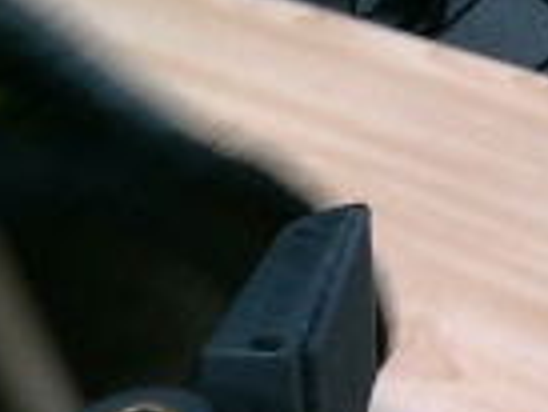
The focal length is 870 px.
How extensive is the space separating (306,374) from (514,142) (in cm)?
29.9

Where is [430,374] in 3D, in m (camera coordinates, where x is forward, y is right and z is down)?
(0.270, 0.049, 0.053)

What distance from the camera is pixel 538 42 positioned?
1583 mm

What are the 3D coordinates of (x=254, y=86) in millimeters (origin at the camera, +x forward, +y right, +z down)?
(406, -6, -54)

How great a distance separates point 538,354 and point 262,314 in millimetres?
211

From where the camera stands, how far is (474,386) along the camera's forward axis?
264 millimetres

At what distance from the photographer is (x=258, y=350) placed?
0.077 meters

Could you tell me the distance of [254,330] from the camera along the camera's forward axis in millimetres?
78

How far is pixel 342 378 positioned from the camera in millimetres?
87

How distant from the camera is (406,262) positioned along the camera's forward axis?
0.310m

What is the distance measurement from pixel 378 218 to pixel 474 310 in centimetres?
5.9

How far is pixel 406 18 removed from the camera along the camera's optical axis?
5.498ft

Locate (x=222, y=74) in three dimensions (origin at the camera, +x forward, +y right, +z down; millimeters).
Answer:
(416, -21, -60)

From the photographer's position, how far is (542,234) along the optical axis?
312mm

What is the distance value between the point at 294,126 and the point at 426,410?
0.158 metres

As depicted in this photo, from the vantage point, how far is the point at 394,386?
0.883 feet
